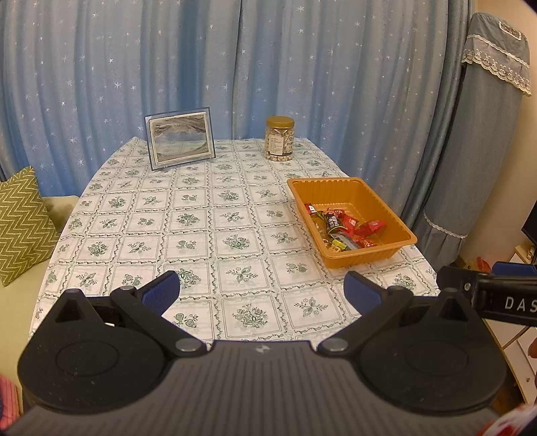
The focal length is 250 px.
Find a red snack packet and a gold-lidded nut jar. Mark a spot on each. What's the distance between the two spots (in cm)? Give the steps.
Red snack packet: pixel (370, 227), depth ≈ 50.1 cm
Gold-lidded nut jar: pixel (278, 133), depth ≈ 80.3 cm
Gap in the image plane ≈ 34.0 cm
Depth gap = 80.3 - 50.1 = 30.2 cm
Distance = √(gap in the image plane² + depth gap²) = √(34.0² + 30.2²) = 45.5 cm
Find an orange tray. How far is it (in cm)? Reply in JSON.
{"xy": [349, 194], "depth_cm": 64.9}
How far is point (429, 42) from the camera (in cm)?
90.8
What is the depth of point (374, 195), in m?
0.575
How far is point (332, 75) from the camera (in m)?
1.012
